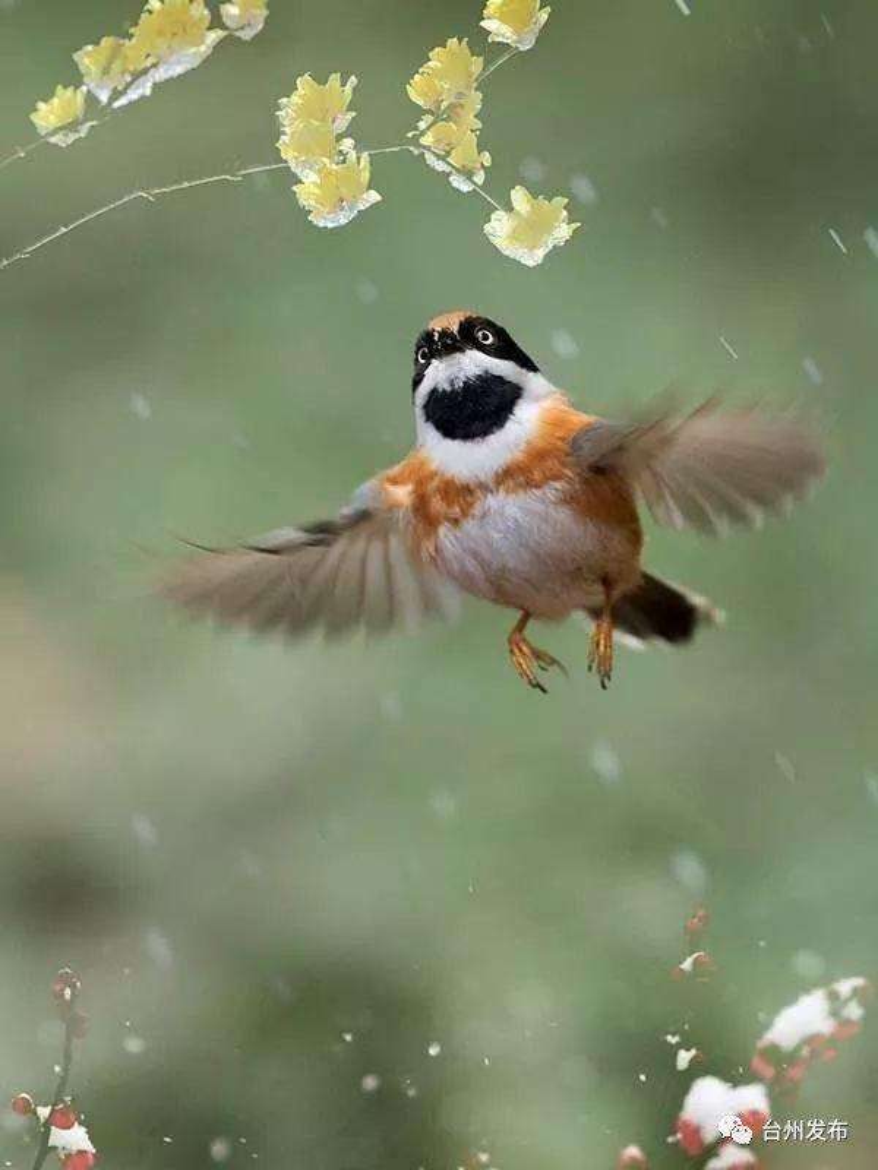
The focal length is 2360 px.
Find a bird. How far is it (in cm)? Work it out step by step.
Position in the image: (517, 509)
Edges: (160, 585), (821, 445)
Apparent size = sqrt((821 - 160)**2 + (585 - 445)**2) = 676 px
True size ~ 13.8 cm
Distance = focal length * true size / apparent size = 2360 * 13.8 / 676 = 48.2 cm
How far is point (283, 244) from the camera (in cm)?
53.5
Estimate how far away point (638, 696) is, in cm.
52.6
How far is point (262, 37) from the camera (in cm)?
53.1
